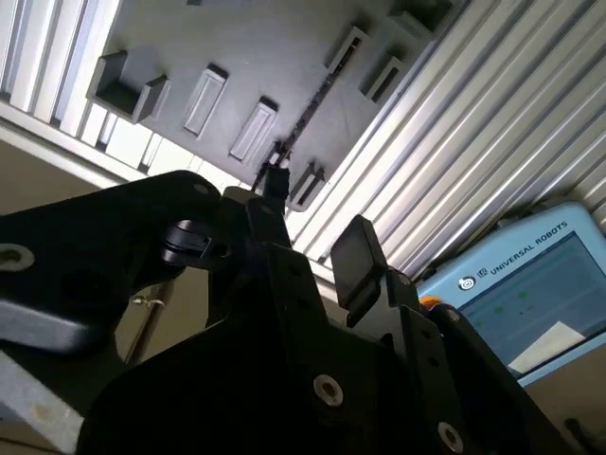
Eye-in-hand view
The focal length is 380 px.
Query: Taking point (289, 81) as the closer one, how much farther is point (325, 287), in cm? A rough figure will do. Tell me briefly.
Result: The difference in camera distance, point (325, 287) minus point (289, 81), is 11 cm.
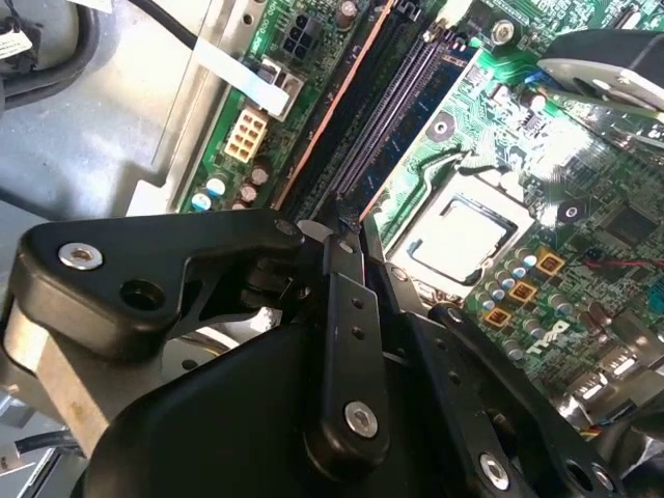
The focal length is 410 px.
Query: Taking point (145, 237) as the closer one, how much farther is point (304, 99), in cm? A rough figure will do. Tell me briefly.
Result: The difference in camera distance, point (304, 99) minus point (145, 237), is 8 cm.
